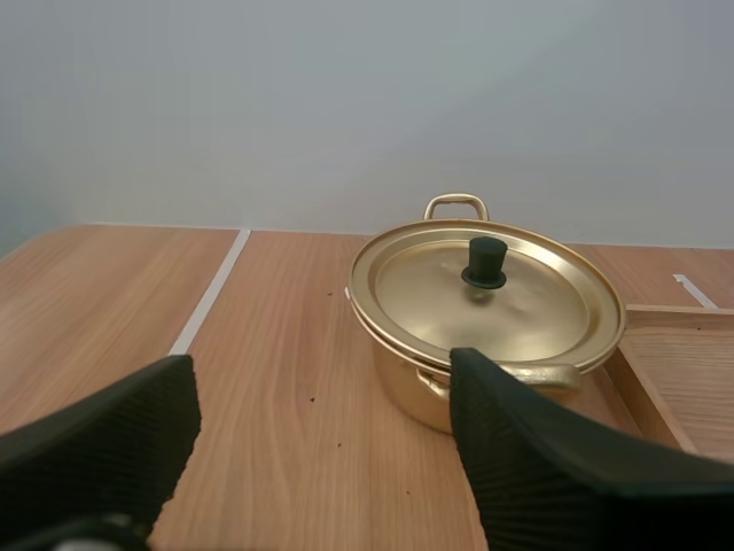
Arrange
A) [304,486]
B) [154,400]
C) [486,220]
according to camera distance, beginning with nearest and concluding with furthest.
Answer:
[154,400], [304,486], [486,220]

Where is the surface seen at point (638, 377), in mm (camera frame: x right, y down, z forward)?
(171, 67, 287)

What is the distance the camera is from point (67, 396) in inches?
11.15

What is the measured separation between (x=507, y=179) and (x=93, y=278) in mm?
409

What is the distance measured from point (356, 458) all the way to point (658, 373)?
22.2cm

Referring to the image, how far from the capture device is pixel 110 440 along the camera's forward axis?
82 mm

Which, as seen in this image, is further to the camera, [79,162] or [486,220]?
[79,162]

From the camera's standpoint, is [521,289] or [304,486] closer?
[304,486]

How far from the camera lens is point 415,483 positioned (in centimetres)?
24.4

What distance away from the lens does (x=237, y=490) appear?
0.770ft

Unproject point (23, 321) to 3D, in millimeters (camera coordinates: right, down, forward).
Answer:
(-275, 37, 345)

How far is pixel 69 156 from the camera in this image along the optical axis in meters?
0.448

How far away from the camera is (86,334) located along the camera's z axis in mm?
336

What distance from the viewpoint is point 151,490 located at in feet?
0.314

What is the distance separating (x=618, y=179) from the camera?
0.455m

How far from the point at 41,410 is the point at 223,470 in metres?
0.128

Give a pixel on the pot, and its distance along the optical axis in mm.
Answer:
(404,385), 258 mm

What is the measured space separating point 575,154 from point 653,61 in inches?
3.87
